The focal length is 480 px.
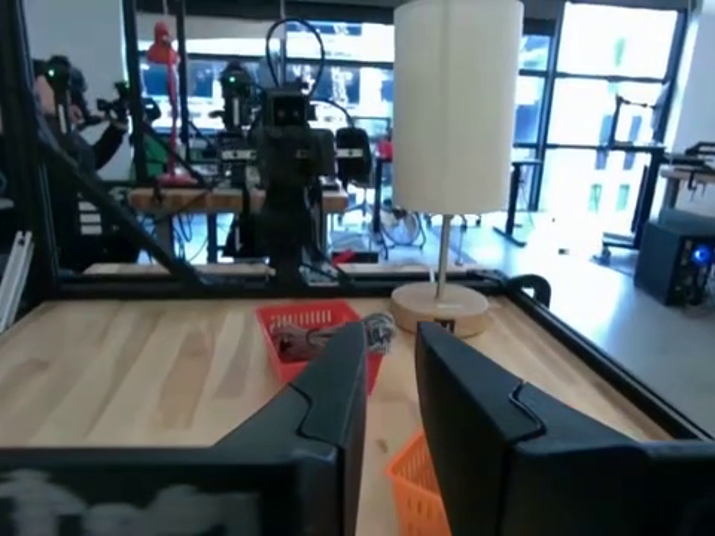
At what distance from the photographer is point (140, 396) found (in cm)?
48.6

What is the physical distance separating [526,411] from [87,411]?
1.624ft

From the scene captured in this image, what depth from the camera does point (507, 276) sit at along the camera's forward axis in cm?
82.3

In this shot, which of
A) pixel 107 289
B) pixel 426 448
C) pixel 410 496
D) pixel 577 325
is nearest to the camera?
pixel 410 496

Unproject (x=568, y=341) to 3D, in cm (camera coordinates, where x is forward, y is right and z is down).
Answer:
(62.8, 27.3, 9.5)

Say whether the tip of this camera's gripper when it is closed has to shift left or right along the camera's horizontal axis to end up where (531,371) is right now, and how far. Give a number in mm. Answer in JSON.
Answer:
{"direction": "right", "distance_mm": 193}

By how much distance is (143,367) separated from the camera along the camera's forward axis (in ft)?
1.77

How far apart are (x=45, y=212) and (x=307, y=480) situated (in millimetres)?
786

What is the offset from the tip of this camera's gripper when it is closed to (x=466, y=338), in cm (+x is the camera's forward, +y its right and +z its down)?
(53.9, 13.6, 7.6)

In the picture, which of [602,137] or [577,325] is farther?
[602,137]

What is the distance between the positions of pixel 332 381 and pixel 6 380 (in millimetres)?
570

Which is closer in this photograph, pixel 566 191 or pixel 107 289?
pixel 107 289

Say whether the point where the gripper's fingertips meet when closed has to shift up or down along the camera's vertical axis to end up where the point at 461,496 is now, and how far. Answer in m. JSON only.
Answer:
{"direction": "down", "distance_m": 0.021}

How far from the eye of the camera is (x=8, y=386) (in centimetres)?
49.4

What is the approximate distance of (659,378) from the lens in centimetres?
225.1

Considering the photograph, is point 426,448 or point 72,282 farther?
point 72,282

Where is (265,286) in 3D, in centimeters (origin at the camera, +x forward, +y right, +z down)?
(75.2, -14.2, 2.9)

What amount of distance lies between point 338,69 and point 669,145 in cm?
282.4

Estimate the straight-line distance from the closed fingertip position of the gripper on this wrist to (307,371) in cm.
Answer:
3.4

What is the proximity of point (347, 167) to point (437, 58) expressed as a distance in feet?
0.53

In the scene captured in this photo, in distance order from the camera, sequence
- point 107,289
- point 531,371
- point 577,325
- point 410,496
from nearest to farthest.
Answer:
point 410,496 → point 531,371 → point 107,289 → point 577,325

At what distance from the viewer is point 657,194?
380.7 centimetres

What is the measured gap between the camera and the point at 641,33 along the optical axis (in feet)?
13.14

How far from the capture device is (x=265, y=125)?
0.61 m

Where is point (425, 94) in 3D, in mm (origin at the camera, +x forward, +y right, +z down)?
(560, 78, -200)

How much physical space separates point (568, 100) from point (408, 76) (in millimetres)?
4289

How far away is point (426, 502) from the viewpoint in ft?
0.97
